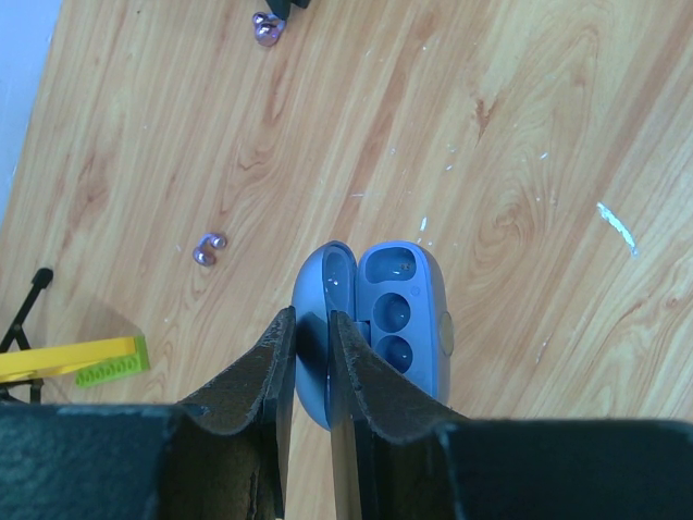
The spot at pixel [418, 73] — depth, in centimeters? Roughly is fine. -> 31 cm.
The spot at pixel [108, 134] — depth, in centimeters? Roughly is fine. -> 46 cm.
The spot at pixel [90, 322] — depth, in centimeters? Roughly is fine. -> 45 cm.
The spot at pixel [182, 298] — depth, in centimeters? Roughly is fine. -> 40 cm.
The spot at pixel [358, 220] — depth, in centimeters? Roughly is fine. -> 33 cm.
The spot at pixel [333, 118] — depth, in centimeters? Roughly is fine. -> 34 cm.
